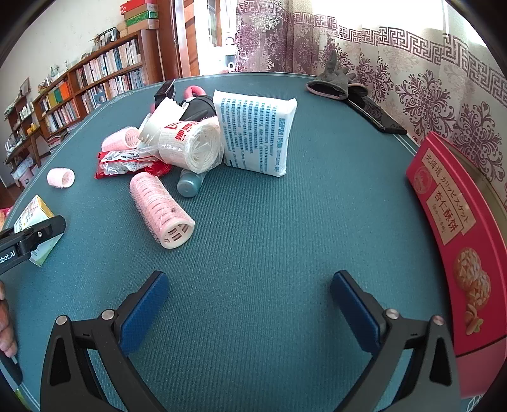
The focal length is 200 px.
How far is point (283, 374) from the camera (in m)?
0.078
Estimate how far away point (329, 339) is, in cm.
8.8
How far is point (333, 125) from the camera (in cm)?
23.7
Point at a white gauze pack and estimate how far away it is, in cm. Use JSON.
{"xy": [256, 132], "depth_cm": 12.2}
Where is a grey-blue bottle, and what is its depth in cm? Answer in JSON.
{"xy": [189, 183], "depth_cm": 14.6}
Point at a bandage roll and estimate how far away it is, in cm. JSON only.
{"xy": [190, 145], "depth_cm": 12.4}
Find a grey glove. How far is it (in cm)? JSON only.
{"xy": [333, 81], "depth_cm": 30.9}
